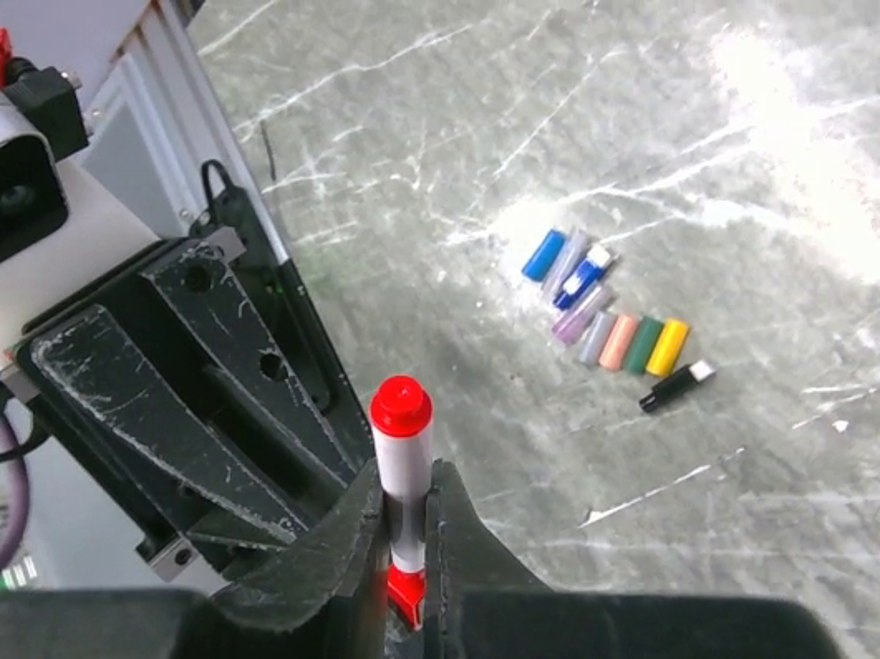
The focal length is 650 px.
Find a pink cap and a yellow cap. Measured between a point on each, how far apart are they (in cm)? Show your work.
Pink cap: pixel (610, 360), depth ≈ 36.2 cm
Yellow cap: pixel (673, 338), depth ≈ 34.5 cm
Offset across the image ≈ 3.1 cm
Depth offset = 36.2 - 34.5 = 1.7 cm
Total distance = √(offset across the image² + depth offset²) = √(3.1² + 1.7²) = 3.5 cm
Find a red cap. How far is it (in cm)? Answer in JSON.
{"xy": [400, 409], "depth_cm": 10.0}
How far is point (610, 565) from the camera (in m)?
0.379
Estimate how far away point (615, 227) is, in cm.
36.6
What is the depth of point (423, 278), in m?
0.435
